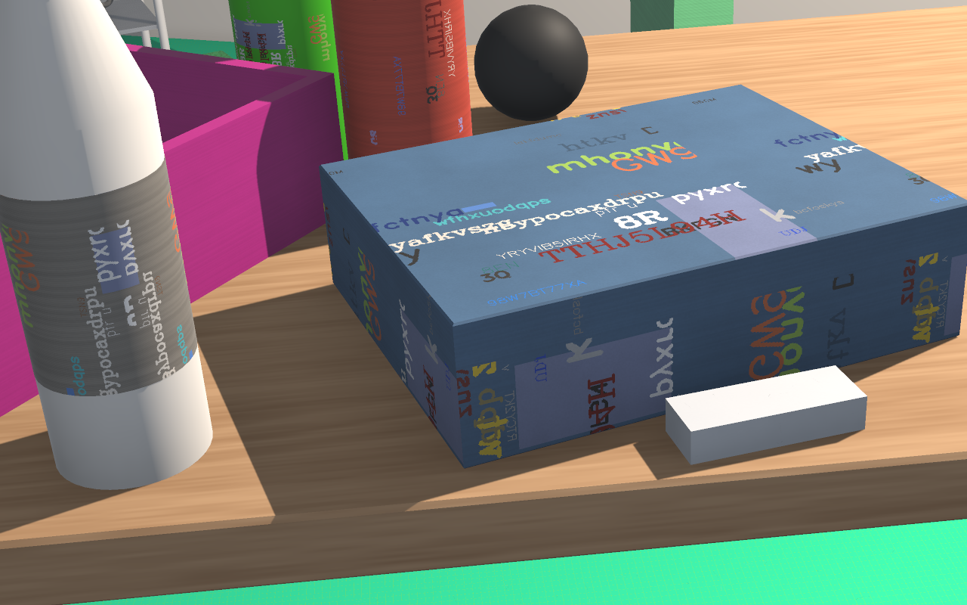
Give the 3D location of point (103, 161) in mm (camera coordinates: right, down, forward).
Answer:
(-126, -47, 455)

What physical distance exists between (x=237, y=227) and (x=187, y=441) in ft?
0.559

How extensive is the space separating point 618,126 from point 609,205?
0.309 feet

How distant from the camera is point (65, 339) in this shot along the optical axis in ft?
1.573

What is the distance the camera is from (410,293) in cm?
52.1

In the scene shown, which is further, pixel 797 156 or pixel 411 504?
pixel 797 156

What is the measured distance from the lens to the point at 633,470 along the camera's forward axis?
498 millimetres

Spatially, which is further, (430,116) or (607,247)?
(430,116)

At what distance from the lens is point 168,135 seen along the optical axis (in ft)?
2.533

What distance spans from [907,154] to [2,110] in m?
0.496

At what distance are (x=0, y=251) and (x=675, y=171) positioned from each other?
28.0 cm

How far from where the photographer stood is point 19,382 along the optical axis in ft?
1.852

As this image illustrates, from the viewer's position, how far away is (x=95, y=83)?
44.9 centimetres

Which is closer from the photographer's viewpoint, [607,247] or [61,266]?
[61,266]

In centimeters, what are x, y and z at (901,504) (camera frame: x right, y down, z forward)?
(15.2, 7.3, 50.2)

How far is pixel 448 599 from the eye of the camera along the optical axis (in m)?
1.760

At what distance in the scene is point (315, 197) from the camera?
0.707 meters
